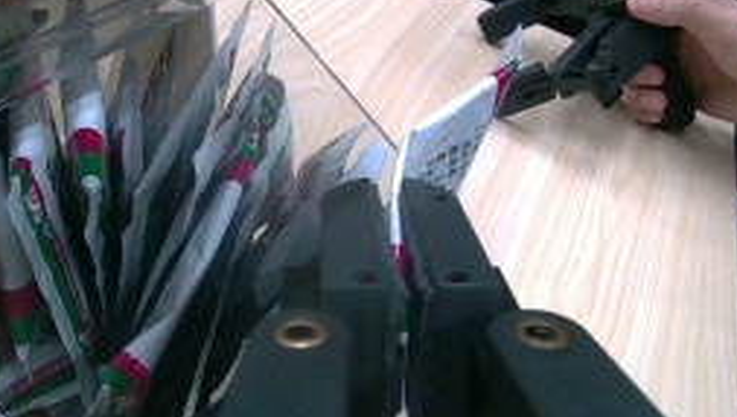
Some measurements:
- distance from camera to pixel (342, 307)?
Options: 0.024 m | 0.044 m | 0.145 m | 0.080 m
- 0.080 m
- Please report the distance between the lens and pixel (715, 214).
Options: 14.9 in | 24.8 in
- 14.9 in
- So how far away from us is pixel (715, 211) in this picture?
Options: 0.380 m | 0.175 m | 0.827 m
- 0.380 m
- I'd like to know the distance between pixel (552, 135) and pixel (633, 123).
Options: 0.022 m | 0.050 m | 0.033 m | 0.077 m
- 0.077 m
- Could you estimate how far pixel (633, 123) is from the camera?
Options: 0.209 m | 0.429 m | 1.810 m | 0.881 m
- 0.429 m
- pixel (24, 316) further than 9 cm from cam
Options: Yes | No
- Yes
